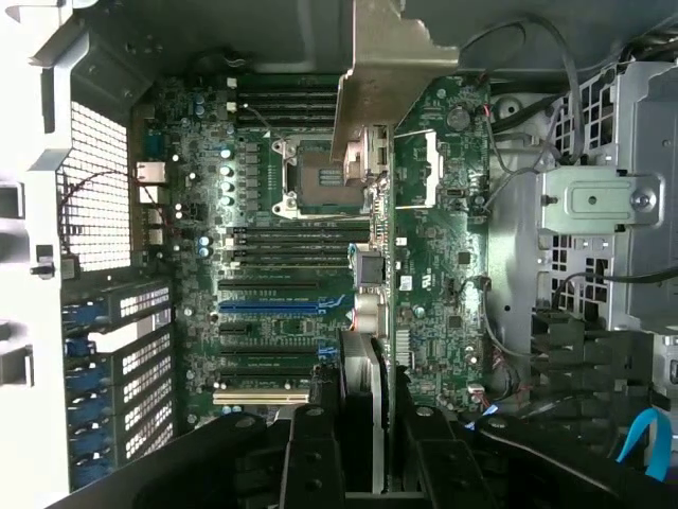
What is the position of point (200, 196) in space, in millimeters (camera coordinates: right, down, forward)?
(-124, -57, 376)

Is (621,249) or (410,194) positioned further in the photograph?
(410,194)

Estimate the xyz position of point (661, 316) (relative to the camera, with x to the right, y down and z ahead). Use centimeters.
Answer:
(23.2, 4.1, 29.6)

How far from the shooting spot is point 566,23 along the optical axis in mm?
285

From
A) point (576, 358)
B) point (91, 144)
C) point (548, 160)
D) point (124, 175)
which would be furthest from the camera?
point (548, 160)

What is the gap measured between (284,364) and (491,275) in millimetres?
210

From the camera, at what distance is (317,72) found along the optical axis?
0.367 meters

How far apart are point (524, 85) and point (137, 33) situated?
0.327 meters

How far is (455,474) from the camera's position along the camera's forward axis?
0.258 feet

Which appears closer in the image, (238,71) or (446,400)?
(238,71)

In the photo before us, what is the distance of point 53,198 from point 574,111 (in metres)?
0.339

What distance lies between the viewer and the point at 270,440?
3.98 inches

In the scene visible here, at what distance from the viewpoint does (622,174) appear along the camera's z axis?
302 millimetres

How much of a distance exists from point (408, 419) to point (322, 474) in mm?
36

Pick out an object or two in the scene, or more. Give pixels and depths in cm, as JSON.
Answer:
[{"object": "green motherboard", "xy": [266, 212], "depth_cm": 37.6}]

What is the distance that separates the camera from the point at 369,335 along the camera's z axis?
139 millimetres

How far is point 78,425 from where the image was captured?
0.260m

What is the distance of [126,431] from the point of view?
293mm
